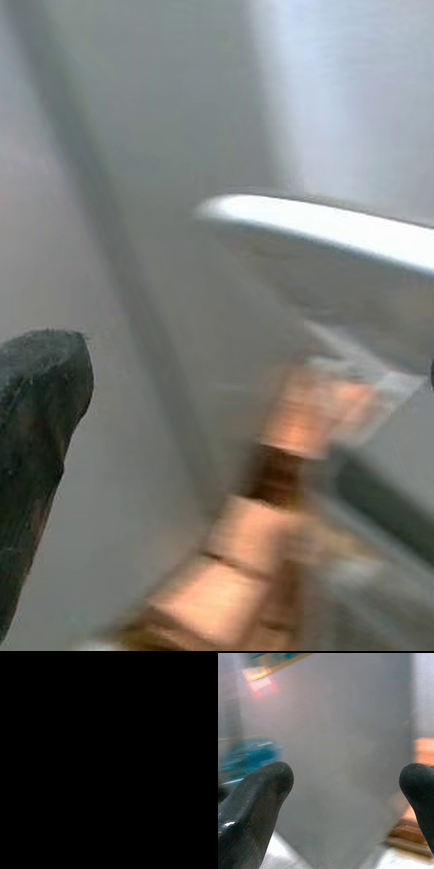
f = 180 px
The point at (408, 853) vs the point at (432, 817): is the first one farther from the camera? Yep
Let me know the depth of the point at (430, 809). A rough figure will do. Roughly 3 inches
Give an estimate of the distance between the point at (408, 853) and the point at (418, 803). A rough figure will do. Roughly 35 inches
Depth estimate for the point at (429, 802), please. A rough figure will do. Roughly 3 inches
I'm trying to tell which is farther from the camera, the point at (252, 841) or the point at (282, 800). The point at (282, 800)
camera to the point at (418, 803) distance pls
A rough figure will do. Roughly 3 inches
